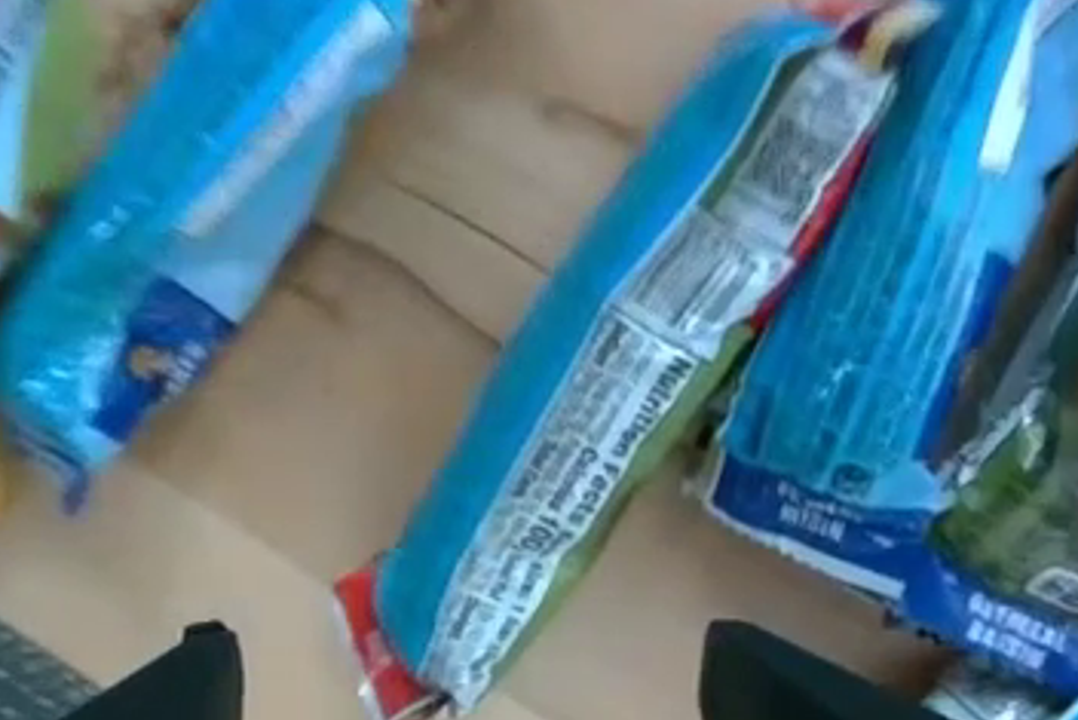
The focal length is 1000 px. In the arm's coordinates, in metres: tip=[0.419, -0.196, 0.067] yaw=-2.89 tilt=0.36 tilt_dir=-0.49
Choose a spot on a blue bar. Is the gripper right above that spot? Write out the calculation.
Blue bar: pixel (577, 464)
Where the gripper would land: (555, 588)
Error right in the image ~ 0.003 m
Error up in the image ~ 0.020 m
Image right, in the arm's axes = (cos(yaw), sin(yaw)) = (cos(-2.89), sin(-2.89)) = (-0.969, -0.249)
Image up, in the arm's axes = (-sin(yaw), cos(yaw)) = (0.249, -0.969)
Move = error right * image right + error up * image up = 0.003 * (-0.969, -0.249) + 0.020 * (0.249, -0.969) = (0.002, -0.020) m
Target = tip + move = (0.419, -0.196) + (0.002, -0.020) = (0.421, -0.216) m
Length of the move = sqrt(0.002**2 + (-0.020)**2) = 0.02010 m
Lined up (within 0.02 m)? 0.02010 >= 0.02, so no
